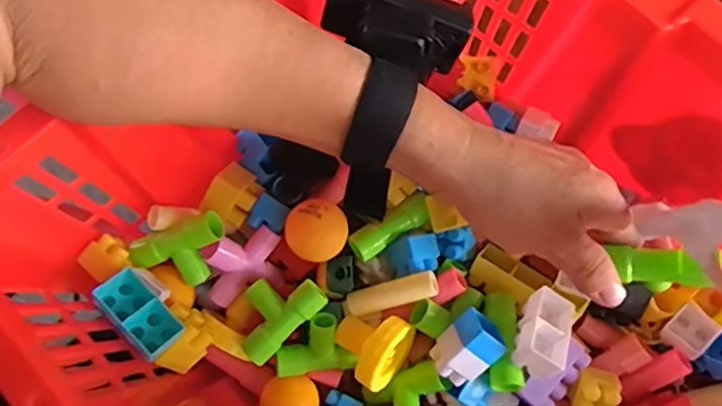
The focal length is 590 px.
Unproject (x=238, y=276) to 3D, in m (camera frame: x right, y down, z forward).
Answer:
(-0.078, 0.046, 0.375)

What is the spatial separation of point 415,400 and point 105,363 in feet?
0.577

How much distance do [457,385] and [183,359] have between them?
0.160m

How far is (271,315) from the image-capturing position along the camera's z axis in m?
0.359

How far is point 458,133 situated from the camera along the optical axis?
25.4 centimetres

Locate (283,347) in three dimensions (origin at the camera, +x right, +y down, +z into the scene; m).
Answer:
(-0.047, 0.088, 0.362)

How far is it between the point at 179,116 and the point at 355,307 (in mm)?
171

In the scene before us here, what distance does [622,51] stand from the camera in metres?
0.308

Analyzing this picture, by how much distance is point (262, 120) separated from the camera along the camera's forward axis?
256 millimetres

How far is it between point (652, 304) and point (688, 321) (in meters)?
0.023

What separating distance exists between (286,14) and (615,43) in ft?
0.573

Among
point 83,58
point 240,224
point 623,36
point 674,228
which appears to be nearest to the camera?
point 83,58

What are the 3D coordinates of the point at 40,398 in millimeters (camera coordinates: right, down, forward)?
(-131, 80, 244)

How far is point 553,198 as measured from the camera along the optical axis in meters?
0.264

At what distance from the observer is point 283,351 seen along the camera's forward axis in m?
0.362

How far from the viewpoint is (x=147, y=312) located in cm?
32.6

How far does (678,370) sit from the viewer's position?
35.0 centimetres

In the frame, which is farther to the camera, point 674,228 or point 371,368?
point 371,368

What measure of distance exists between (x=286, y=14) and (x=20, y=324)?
179 mm

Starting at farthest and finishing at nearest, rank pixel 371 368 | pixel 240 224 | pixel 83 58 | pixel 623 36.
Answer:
1. pixel 240 224
2. pixel 371 368
3. pixel 623 36
4. pixel 83 58

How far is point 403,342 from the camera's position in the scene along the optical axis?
35.6 centimetres

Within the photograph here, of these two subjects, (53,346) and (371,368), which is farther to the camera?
(371,368)

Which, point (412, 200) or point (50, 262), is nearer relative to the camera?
point (50, 262)
